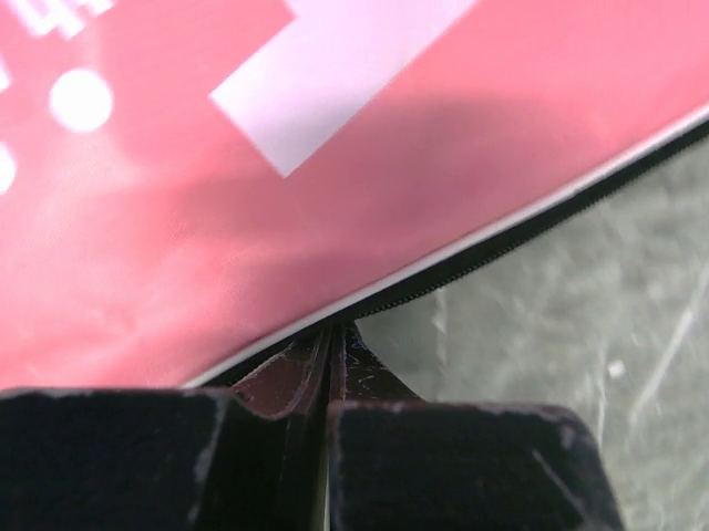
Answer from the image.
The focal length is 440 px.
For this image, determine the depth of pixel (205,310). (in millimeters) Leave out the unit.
137
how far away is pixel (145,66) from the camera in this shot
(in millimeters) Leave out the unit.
122
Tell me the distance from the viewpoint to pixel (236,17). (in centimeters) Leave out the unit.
12.2
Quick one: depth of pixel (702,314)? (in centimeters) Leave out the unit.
19.6
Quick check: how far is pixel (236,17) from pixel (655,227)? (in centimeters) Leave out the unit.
17.5
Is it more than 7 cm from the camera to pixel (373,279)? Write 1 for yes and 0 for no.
1
